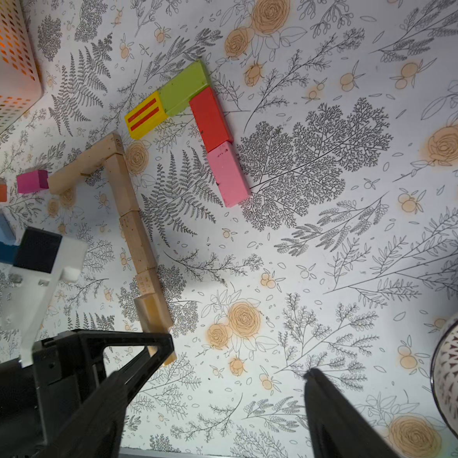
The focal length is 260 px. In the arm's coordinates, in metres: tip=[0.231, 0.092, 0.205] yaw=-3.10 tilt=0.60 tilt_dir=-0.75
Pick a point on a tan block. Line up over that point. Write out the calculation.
Tan block: at (119, 177)
Where the gripper would land: (296, 278)
Offset right in the image ~ -0.226 m
Offset up in the image ~ 0.107 m
Image right, in the arm's axes = (cos(yaw), sin(yaw)) = (cos(-3.10), sin(-3.10)) = (-0.999, -0.042)
Image up, in the arm's axes = (-sin(yaw), cos(yaw)) = (0.042, -0.999)
Move = offset right * image right + offset up * image up = -0.226 * (-0.999, -0.042) + 0.107 * (0.042, -0.999) = (0.230, -0.097) m
Target = tip + move = (0.231, 0.092) + (0.230, -0.097) = (0.461, -0.005) m
Distance to move = sqrt(0.230**2 + (-0.097)**2) = 0.250 m
Lined up before the move (within 0.02 m)? 0.250 >= 0.02, so no
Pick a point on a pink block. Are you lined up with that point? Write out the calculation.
Pink block: at (222, 159)
Where the gripper would land: (296, 278)
Offset right in the image ~ -0.077 m
Offset up in the image ~ 0.117 m
Image right, in the arm's axes = (cos(yaw), sin(yaw)) = (cos(-3.10), sin(-3.10)) = (-0.999, -0.042)
Image up, in the arm's axes = (-sin(yaw), cos(yaw)) = (0.042, -0.999)
Move = offset right * image right + offset up * image up = -0.077 * (-0.999, -0.042) + 0.117 * (0.042, -0.999) = (0.082, -0.114) m
Target = tip + move = (0.231, 0.092) + (0.082, -0.114) = (0.313, -0.022) m
Distance to move = sqrt(0.082**2 + (-0.114)**2) = 0.140 m
Lined up (within 0.02 m)? 0.140 >= 0.02, so no
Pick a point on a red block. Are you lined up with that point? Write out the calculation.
Red block: at (205, 104)
Where the gripper would land: (296, 278)
Offset right in the image ~ -0.098 m
Offset up in the image ~ 0.175 m
Image right, in the arm's axes = (cos(yaw), sin(yaw)) = (cos(-3.10), sin(-3.10)) = (-0.999, -0.042)
Image up, in the arm's axes = (-sin(yaw), cos(yaw)) = (0.042, -0.999)
Move = offset right * image right + offset up * image up = -0.098 * (-0.999, -0.042) + 0.175 * (0.042, -0.999) = (0.105, -0.171) m
Target = tip + move = (0.231, 0.092) + (0.105, -0.171) = (0.336, -0.079) m
Distance to move = sqrt(0.105**2 + (-0.171)**2) = 0.201 m
Lined up (within 0.02 m)? 0.201 >= 0.02, so no
